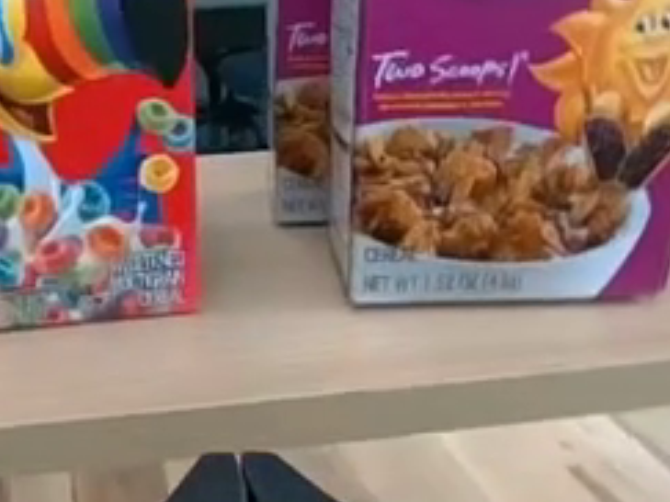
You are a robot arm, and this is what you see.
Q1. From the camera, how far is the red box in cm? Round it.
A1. 18 cm

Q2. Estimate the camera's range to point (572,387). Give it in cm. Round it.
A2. 20 cm

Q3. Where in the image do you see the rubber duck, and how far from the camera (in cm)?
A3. Not in the image

